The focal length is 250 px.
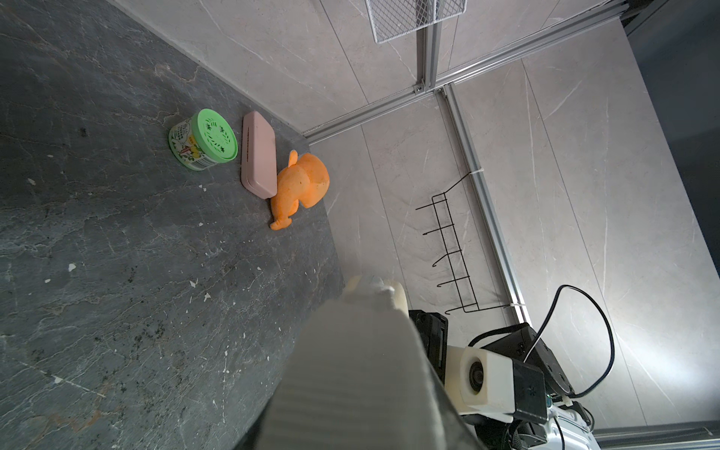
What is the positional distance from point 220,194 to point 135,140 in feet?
0.40

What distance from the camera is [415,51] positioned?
0.63m

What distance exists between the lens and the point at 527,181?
0.73 meters

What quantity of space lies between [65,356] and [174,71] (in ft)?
1.16

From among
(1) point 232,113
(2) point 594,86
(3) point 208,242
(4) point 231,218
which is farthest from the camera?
(2) point 594,86

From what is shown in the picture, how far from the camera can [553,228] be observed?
0.70 m

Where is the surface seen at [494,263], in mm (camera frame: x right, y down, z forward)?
(398, 134, 741)

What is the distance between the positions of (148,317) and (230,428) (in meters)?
0.16

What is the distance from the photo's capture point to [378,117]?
33.18 inches

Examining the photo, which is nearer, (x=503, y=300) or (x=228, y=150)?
(x=228, y=150)

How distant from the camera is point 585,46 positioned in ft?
2.29

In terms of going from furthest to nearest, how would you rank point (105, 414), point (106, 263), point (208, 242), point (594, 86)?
1. point (594, 86)
2. point (208, 242)
3. point (106, 263)
4. point (105, 414)

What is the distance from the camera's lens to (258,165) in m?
0.46

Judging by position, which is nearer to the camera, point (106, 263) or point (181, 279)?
point (106, 263)

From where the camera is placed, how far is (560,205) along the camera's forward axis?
703 mm

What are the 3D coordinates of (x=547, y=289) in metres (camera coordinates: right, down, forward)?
(0.528, 0.195, 0.704)

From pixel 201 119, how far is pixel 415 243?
64.5 cm

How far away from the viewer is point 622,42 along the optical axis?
674 mm

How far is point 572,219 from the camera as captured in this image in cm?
69.4

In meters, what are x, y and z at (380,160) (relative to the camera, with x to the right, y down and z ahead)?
(0.072, -0.172, 0.838)

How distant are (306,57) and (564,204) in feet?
2.49

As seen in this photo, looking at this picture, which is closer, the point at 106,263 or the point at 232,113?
the point at 106,263

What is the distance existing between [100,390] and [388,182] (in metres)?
0.74
